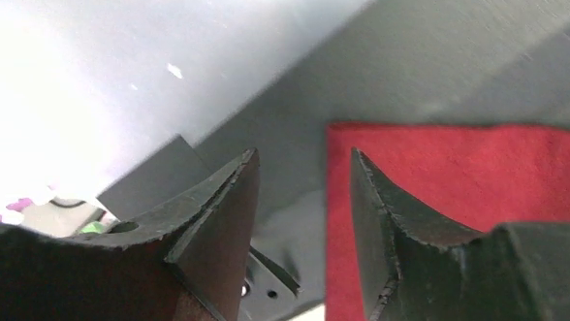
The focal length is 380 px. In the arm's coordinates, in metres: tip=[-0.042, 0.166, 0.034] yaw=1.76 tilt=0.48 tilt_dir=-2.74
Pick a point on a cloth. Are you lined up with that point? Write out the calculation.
Cloth: pixel (486, 176)
Spot straight below the gripper: (310, 130)
Error right in the image ≈ 0.079 m
Error up in the image ≈ -0.017 m
Image right, in the arm's axes = (cos(yaw), sin(yaw)) = (cos(1.76), sin(1.76)) = (-0.188, 0.982)
Image up, in the arm's axes = (-sin(yaw), cos(yaw)) = (-0.982, -0.188)
Move = error right × image right + error up × image up = 0.079 × (-0.188, 0.982) + (-0.017) × (-0.982, -0.188) = (0.002, 0.081) m
New position = tip + move = (-0.042, 0.166) + (0.002, 0.081) = (-0.040, 0.247) m
Distance to move = √(0.002² + 0.081²) = 0.081 m
Lined up (within 0.02 m)? 0.081 ≥ 0.02, so no
